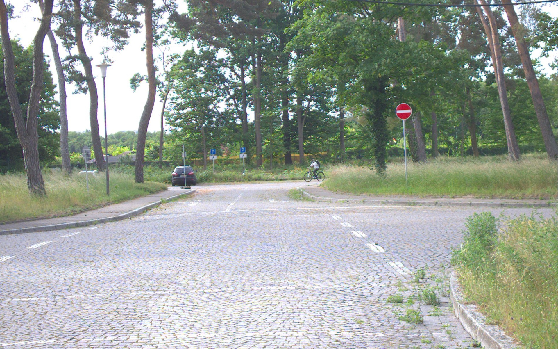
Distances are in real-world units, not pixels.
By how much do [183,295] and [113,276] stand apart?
245cm

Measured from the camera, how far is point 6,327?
944cm

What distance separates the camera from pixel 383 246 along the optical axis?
54.5 ft

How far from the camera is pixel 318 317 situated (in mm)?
9516

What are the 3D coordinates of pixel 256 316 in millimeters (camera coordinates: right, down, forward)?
(-201, 1383, 9545)

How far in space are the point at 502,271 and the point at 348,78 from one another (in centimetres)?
2921

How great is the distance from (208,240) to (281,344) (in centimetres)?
1061

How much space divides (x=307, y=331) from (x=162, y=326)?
1371 millimetres

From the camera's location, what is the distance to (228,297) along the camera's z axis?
1096cm

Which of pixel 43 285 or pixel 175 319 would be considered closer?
pixel 175 319

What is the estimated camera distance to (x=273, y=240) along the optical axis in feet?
60.6

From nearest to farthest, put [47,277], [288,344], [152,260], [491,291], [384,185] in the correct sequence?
1. [288,344]
2. [491,291]
3. [47,277]
4. [152,260]
5. [384,185]

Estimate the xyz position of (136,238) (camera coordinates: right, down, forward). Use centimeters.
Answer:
(-285, 136, 2012)

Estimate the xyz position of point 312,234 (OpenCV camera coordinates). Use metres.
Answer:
(0.69, 1.24, 19.51)

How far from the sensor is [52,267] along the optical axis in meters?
15.2

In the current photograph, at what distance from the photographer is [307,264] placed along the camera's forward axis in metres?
14.1

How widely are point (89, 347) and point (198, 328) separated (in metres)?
1.09

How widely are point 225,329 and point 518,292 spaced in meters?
2.59

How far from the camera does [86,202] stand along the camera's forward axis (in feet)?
113

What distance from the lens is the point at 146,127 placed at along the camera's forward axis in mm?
57239

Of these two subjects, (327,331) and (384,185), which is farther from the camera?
(384,185)

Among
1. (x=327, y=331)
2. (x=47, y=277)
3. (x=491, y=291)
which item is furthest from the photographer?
(x=47, y=277)

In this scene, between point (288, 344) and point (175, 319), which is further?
point (175, 319)
